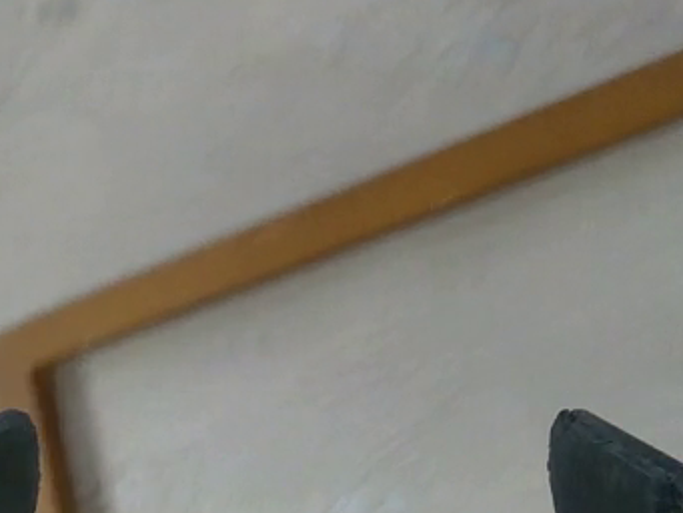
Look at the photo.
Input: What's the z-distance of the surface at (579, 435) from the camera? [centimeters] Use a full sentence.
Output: The z-distance from the camera to the surface at (579, 435) is 13.5 cm.
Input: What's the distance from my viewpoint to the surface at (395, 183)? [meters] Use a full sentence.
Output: In camera coordinates, the surface at (395, 183) has a depth of 0.319 m.
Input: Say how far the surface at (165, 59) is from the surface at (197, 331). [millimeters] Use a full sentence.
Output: The straight-line distance between the surface at (165, 59) and the surface at (197, 331) is 122 mm.
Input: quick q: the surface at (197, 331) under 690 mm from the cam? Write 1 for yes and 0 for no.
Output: 1
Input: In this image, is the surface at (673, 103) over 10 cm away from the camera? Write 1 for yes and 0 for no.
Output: 1
